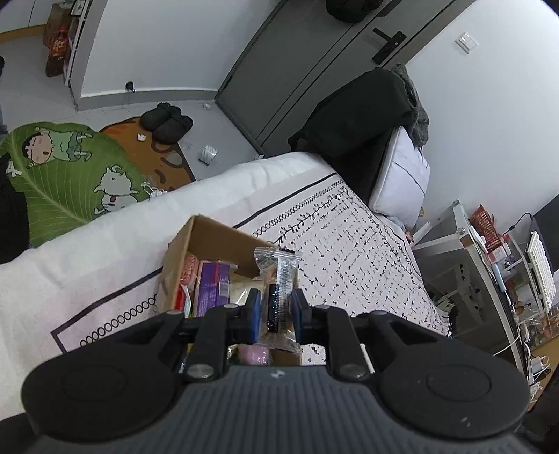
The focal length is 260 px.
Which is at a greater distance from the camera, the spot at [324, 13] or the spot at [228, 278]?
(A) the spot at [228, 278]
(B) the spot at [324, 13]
(B)
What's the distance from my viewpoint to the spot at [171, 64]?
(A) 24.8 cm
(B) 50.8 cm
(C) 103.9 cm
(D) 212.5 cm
(C)
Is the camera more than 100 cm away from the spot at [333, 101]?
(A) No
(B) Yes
(A)
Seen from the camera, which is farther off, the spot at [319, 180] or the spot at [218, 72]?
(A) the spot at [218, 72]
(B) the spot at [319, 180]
(A)
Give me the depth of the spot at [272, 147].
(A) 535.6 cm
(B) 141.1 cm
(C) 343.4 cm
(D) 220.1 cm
(B)
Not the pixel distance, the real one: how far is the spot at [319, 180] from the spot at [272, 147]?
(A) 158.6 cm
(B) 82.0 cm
(B)
